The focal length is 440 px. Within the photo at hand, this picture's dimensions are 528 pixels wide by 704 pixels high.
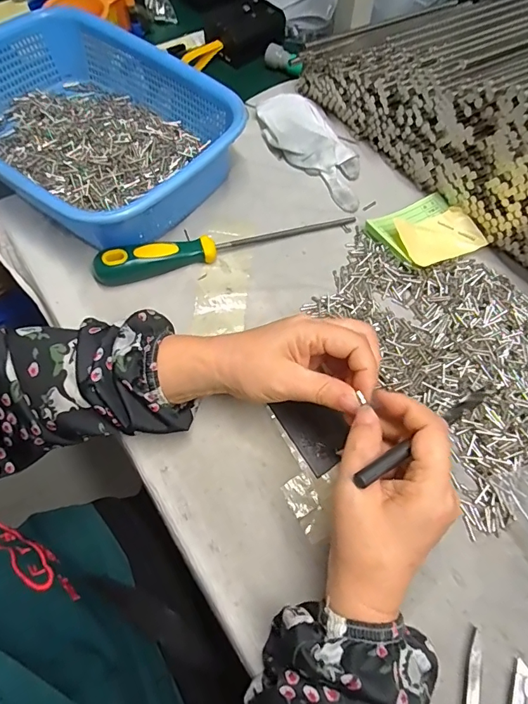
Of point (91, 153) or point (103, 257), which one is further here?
point (91, 153)

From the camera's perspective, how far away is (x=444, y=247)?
417mm

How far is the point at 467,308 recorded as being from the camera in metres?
0.39

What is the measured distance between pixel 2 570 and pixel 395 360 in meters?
0.30

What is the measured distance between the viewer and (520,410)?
13.31 inches

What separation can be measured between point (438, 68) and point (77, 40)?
38.0 cm

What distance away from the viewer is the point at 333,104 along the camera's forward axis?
1.610 feet

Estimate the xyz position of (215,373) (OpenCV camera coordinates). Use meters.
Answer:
(-0.032, 0.015, 0.295)

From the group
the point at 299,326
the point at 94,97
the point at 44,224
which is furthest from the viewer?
the point at 94,97

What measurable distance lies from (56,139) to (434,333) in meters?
0.42

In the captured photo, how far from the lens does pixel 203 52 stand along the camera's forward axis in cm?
53.7

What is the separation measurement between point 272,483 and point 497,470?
16.8 centimetres

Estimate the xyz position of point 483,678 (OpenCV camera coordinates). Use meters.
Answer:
(0.137, 0.203, 0.275)

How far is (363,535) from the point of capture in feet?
0.77

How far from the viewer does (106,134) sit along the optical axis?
17.47 inches

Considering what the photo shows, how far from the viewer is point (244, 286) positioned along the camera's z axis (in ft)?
1.31

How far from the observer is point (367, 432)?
10.09 inches

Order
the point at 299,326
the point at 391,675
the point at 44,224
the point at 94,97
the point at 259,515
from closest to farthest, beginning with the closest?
the point at 391,675 → the point at 299,326 → the point at 259,515 → the point at 44,224 → the point at 94,97

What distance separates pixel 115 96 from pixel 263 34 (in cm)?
19.8

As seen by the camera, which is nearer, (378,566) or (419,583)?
(378,566)

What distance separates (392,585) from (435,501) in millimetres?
51

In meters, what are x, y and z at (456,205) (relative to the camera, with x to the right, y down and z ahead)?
(0.191, -0.145, 0.427)

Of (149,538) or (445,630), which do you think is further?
(149,538)
